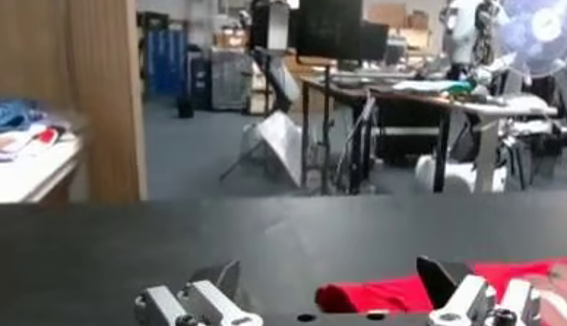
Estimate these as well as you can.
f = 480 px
real distance point <420, 152> to point <342, 274>: 382.0 cm
measured depth of point <139, 129>: 105.5 cm
point <82, 225> depth from viewpoint: 57.7 cm
camera distance difference point <430, 152> vs point <260, 301>: 367.4 cm
